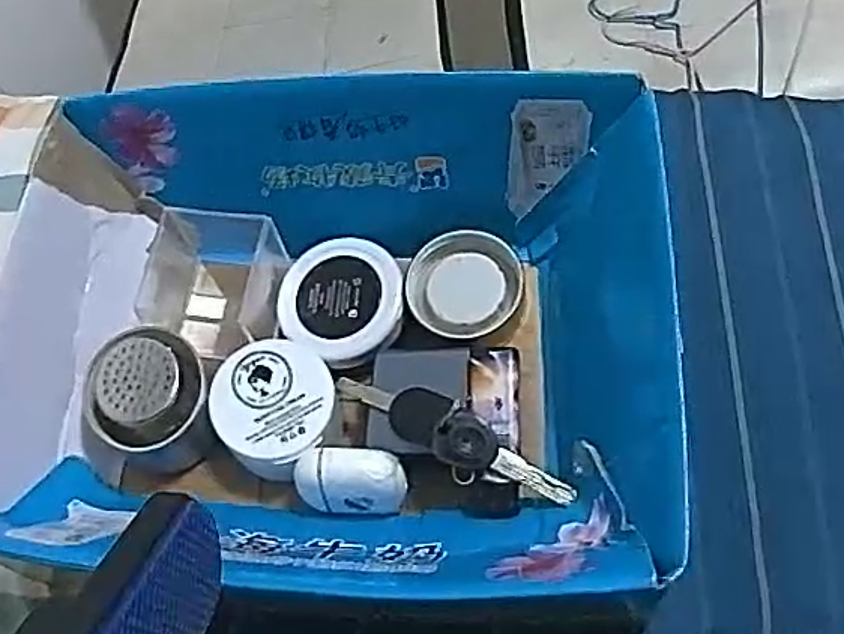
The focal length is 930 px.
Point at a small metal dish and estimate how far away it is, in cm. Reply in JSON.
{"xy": [466, 281], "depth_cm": 49.2}
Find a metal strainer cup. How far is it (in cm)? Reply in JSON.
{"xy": [140, 391], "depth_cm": 43.0}
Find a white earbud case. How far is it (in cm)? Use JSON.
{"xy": [347, 480], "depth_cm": 42.9}
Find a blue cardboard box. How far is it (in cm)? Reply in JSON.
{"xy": [633, 281], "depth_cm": 42.6}
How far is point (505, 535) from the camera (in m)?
0.413
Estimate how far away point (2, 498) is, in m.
0.393
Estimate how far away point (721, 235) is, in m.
0.536
